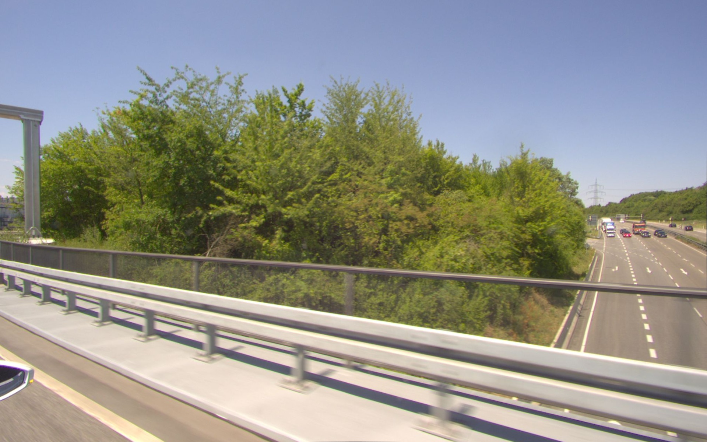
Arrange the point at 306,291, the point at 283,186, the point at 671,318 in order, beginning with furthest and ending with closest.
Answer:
the point at 671,318
the point at 283,186
the point at 306,291

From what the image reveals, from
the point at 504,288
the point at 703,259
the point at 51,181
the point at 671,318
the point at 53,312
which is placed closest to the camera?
the point at 53,312

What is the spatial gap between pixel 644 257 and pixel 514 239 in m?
55.0

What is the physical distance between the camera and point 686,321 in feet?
88.6

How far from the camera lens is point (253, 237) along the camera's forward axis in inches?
647

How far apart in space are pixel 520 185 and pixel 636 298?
17680 millimetres

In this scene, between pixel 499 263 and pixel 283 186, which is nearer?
pixel 283 186

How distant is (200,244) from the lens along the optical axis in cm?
1747

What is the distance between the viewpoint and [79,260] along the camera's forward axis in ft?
23.5

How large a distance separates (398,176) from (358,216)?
18.2ft

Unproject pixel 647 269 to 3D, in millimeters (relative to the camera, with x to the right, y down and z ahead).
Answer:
(40824, 5520, 50190)

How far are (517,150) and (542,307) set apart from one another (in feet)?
38.8

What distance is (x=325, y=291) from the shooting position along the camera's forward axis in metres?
13.8

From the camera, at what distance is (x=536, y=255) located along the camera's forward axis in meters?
26.7

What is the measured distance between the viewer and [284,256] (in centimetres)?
1656

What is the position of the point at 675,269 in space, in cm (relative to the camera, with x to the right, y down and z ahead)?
(4382, 546, 4933)

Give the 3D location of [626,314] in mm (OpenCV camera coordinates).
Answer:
(22140, 6748, 29375)

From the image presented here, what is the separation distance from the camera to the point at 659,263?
54.3 metres

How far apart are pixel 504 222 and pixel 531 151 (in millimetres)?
7605

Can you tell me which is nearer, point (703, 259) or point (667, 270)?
point (667, 270)

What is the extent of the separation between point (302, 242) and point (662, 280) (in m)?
45.3

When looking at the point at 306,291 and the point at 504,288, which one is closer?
the point at 306,291

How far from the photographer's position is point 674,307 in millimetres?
31086
